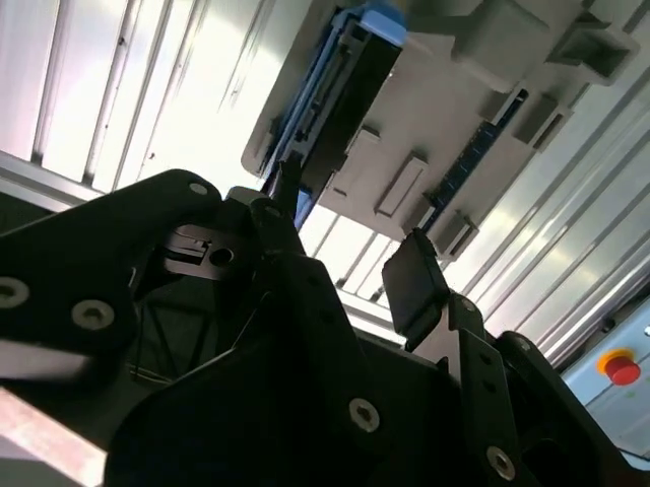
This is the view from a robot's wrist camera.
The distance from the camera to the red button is 39.5 cm.
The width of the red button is 2.7 cm.
